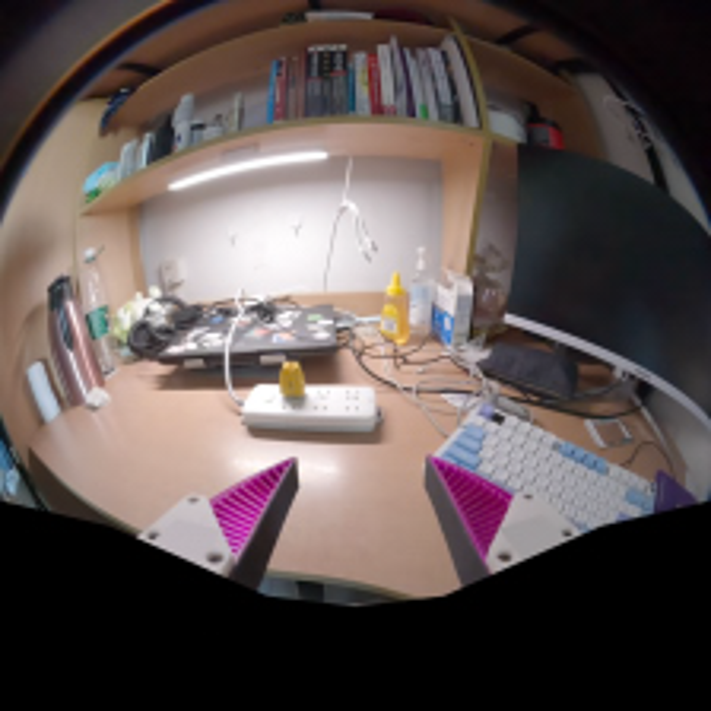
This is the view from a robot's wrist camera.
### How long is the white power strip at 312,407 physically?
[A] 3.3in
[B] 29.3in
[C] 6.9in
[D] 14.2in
C

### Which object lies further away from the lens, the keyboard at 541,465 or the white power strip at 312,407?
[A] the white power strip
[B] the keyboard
A

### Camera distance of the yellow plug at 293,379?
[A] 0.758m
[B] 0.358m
B

